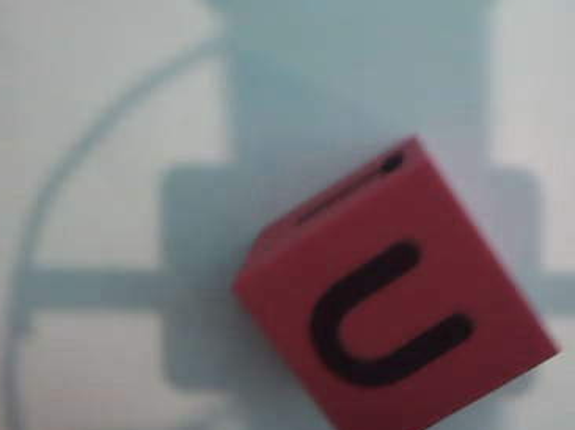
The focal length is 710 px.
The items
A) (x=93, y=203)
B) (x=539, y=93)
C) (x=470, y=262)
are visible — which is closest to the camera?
(x=470, y=262)

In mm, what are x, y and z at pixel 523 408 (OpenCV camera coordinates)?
(68, 56, 202)

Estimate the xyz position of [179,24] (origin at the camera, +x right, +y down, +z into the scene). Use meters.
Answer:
(-0.029, -0.053, 0.200)

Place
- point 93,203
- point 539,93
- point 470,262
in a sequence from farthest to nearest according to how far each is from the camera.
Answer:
point 93,203
point 539,93
point 470,262

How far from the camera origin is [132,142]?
0.206 meters

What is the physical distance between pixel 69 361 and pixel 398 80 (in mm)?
125

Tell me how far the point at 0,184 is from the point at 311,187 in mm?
88

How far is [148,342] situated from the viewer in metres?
0.214

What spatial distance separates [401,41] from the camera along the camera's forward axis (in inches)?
7.58

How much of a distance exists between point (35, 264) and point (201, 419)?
0.216ft

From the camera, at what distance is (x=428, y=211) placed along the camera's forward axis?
14.6 cm

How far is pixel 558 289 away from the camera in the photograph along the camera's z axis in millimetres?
196

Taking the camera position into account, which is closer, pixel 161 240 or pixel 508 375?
pixel 508 375

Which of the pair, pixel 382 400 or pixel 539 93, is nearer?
pixel 382 400

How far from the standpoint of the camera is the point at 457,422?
8.10 inches

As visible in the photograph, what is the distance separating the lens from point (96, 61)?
0.672ft

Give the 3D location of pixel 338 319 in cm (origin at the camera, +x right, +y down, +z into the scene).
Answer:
(1.1, 2.2, 15.2)

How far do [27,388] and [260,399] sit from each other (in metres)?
0.068

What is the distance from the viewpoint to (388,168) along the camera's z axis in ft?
0.540

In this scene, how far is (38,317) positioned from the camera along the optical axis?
217mm

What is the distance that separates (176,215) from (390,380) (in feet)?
0.276

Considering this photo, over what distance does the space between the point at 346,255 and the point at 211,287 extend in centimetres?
6.9

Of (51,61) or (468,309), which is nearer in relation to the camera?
(468,309)
